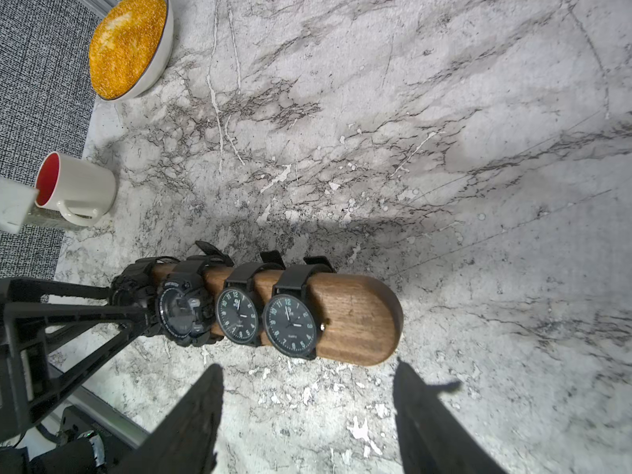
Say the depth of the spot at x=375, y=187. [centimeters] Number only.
25.8

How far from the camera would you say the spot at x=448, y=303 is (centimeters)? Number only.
21.7

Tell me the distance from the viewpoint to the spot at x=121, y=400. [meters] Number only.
0.370

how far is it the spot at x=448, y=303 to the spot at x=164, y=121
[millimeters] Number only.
474

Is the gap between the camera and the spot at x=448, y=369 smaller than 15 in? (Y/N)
Y

